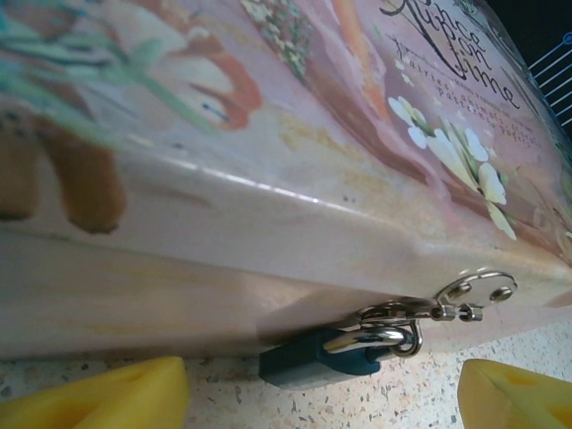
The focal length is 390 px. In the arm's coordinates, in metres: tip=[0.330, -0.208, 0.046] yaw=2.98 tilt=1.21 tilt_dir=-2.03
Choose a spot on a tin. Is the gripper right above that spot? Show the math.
Tin: pixel (297, 119)
Spot straight below the gripper: (315, 381)
Error right in the picture: about -0.042 m
Error up in the picture: about 0.013 m
Picture right, in the arm's axes = (cos(yaw), sin(yaw)) = (cos(2.98), sin(2.98)) = (-0.987, 0.161)
Picture up, in the arm's axes = (-sin(yaw), cos(yaw)) = (-0.161, -0.987)
Move = error right * picture right + error up * picture up = -0.042 * (-0.987, 0.161) + 0.013 * (-0.161, -0.987) = (0.039, -0.020) m
Target = tip + move = (0.330, -0.208) + (0.039, -0.020) = (0.369, -0.228) m
Distance to move = sqrt(0.039^2 + (-0.020)^2) = 0.044 m
Lined up (within 0.02 m)? 0.044 >= 0.02, so no
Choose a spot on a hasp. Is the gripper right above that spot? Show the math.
Hasp: pixel (465, 297)
Spot straight below the gripper: (315, 381)
Error right in the picture: about 0.009 m
Error up in the picture: about 0.010 m
Picture right, in the arm's axes = (cos(yaw), sin(yaw)) = (cos(2.98), sin(2.98)) = (-0.987, 0.161)
Picture up, in the arm's axes = (-sin(yaw), cos(yaw)) = (-0.161, -0.987)
Move = error right * picture right + error up * picture up = 0.009 * (-0.987, 0.161) + 0.010 * (-0.161, -0.987) = (-0.010, -0.008) m
Target = tip + move = (0.330, -0.208) + (-0.010, -0.008) = (0.320, -0.216) m
Distance to move = sqrt((-0.010)^2 + (-0.008)^2) = 0.013 m
Lined up (within 0.02 m)? 0.013 < 0.02, so yes
